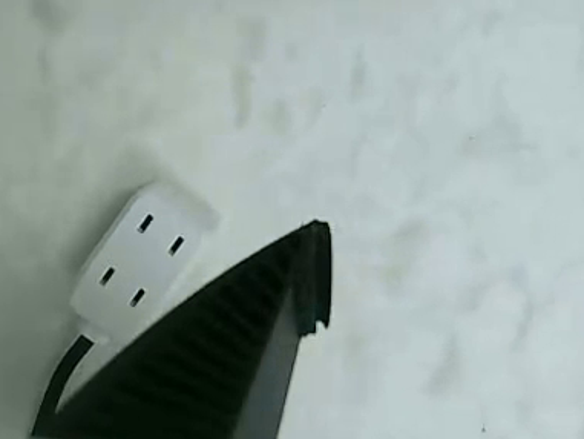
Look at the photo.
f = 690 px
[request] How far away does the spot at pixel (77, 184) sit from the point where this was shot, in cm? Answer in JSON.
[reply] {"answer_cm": 24.9}
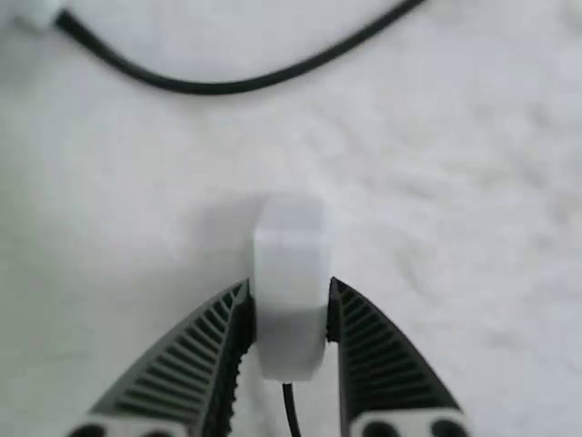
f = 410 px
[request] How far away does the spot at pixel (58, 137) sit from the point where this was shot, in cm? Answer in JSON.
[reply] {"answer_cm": 12.3}
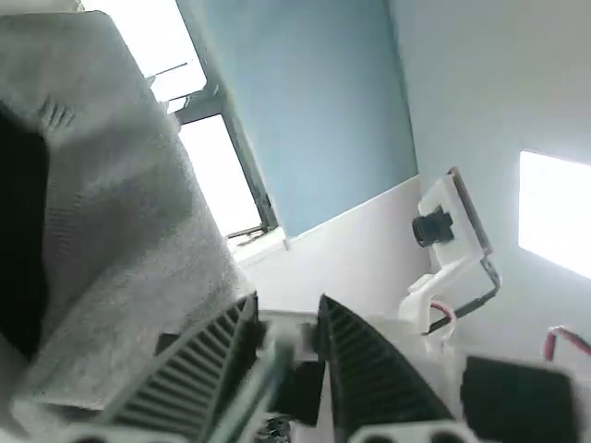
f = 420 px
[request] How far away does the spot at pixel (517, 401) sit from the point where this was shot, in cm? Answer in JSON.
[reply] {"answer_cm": 14.5}
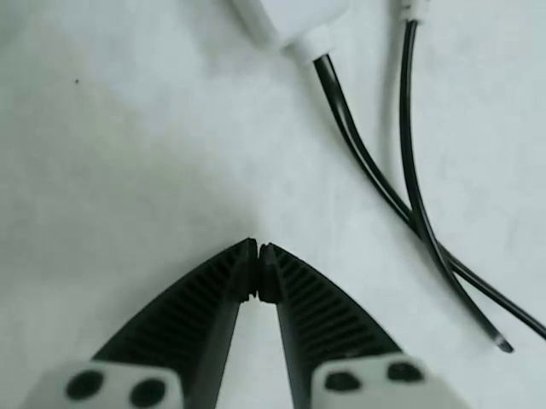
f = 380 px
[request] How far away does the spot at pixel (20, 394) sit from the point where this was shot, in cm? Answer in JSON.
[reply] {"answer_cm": 12.9}
